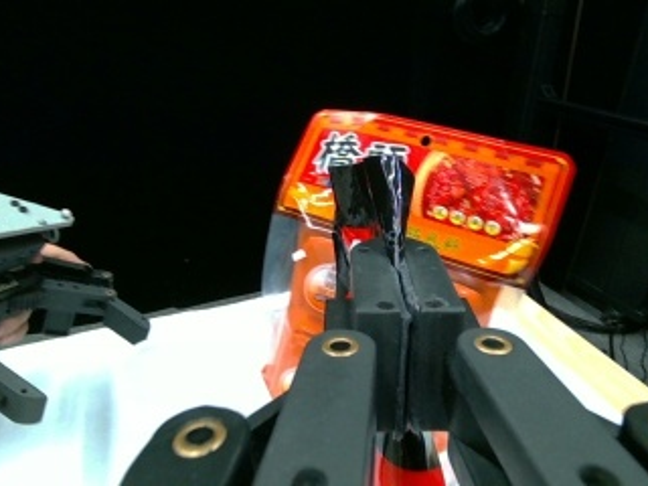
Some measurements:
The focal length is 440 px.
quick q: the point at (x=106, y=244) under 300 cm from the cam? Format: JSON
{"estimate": true}
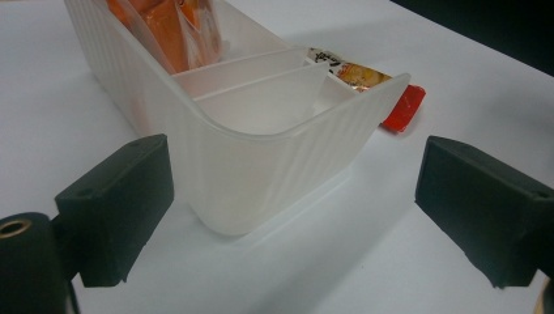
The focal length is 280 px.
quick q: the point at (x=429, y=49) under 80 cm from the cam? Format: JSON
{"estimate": true}
